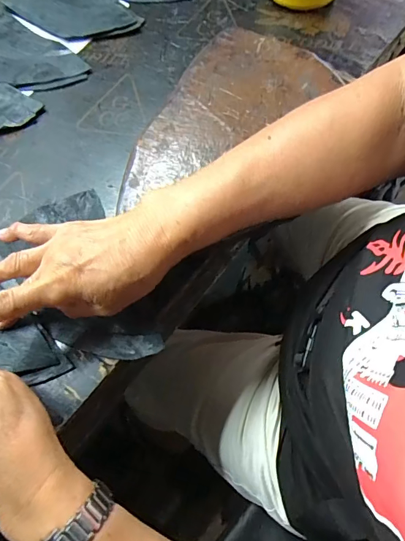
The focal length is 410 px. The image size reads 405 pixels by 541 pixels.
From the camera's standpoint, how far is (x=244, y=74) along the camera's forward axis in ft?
1.40

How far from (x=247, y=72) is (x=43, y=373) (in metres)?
0.35

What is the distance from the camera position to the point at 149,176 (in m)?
0.38

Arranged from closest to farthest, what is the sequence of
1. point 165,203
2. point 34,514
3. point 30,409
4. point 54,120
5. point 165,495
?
point 34,514 < point 30,409 < point 165,203 < point 54,120 < point 165,495

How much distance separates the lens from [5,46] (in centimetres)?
46.8

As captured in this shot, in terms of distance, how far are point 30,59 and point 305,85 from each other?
0.31 meters

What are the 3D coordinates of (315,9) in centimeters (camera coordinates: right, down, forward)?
(13.2, -30.5, 48.1)

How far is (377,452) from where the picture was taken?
207mm

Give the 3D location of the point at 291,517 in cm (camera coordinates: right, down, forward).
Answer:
(9.0, 25.1, 41.3)

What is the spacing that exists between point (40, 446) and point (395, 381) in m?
0.21

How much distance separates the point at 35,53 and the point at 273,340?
44.4 cm

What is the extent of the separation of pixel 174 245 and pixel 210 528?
876mm

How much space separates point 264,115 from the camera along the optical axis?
1.325ft

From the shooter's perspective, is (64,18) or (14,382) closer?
(14,382)

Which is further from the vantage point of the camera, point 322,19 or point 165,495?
point 165,495

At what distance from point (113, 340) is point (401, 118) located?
27.1cm

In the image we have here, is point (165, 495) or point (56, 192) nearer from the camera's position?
point (56, 192)

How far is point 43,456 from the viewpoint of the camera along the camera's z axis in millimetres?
248

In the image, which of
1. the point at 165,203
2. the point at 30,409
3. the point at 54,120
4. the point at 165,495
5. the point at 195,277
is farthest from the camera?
the point at 165,495

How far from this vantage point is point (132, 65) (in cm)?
46.0

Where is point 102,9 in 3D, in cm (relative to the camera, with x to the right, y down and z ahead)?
(-11.9, -30.9, 48.0)

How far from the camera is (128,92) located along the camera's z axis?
0.44 m

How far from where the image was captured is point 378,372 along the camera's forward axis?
0.769ft
